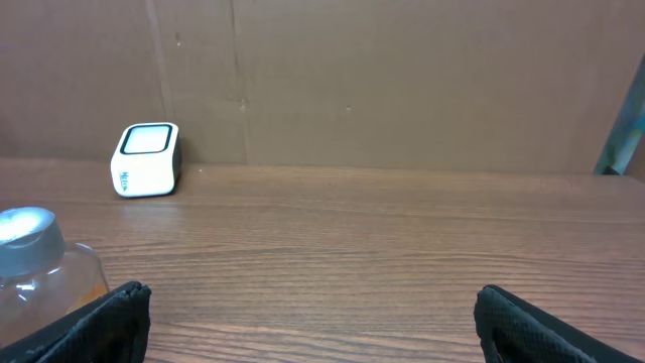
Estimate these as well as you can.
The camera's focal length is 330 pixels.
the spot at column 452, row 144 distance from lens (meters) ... 0.607
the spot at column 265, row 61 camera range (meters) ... 0.563
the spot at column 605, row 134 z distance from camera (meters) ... 0.578
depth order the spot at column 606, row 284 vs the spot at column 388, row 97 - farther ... spot at column 388, row 97
